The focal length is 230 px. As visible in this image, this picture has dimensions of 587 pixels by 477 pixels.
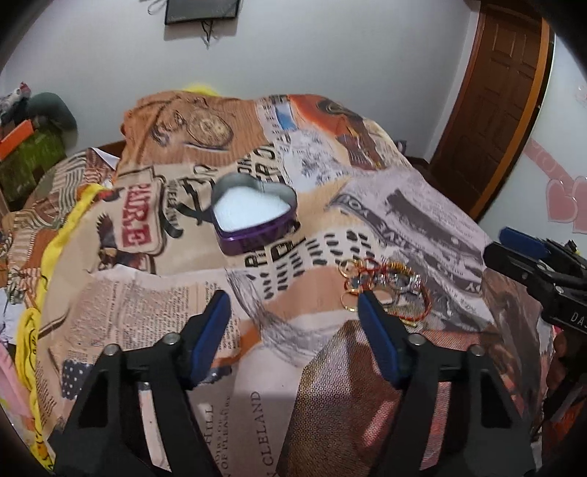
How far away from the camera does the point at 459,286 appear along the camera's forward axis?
0.178m

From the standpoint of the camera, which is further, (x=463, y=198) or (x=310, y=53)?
(x=463, y=198)

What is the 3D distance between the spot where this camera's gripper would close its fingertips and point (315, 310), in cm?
3.2

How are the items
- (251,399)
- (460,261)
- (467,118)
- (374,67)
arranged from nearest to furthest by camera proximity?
(251,399) < (460,261) < (374,67) < (467,118)

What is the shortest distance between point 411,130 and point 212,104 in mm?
1787

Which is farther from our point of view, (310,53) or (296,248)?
(310,53)

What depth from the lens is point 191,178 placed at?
0.351 meters

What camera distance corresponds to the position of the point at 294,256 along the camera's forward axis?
0.211m

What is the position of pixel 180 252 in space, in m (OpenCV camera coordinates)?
(-0.124, 0.018, 0.225)

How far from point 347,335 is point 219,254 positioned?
0.156 metres

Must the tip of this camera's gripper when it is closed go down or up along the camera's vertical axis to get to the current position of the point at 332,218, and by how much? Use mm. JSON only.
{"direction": "up", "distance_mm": 53}

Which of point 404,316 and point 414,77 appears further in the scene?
point 414,77

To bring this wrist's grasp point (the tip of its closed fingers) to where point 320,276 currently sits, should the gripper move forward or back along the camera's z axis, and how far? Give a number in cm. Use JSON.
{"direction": "forward", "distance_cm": 4.7}

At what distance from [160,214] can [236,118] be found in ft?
1.508

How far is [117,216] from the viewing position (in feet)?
0.695

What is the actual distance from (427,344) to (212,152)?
0.517m

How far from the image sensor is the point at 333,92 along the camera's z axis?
1278mm

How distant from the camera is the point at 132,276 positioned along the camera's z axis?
0.181 meters

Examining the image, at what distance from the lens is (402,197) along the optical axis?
313mm

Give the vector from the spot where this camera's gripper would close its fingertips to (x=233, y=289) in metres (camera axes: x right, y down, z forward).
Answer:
(-0.056, 0.014, 0.068)

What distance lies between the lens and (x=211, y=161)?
17.76 inches

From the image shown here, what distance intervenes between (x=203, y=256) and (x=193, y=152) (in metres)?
0.316

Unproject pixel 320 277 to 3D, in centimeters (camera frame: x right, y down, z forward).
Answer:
(2.1, 3.2, 17.7)

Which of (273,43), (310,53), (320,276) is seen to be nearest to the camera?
(320,276)

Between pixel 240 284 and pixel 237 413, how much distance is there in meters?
0.121

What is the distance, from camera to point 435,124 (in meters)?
1.648

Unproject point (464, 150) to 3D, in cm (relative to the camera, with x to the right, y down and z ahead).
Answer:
(147.3, -74.0, 142.5)
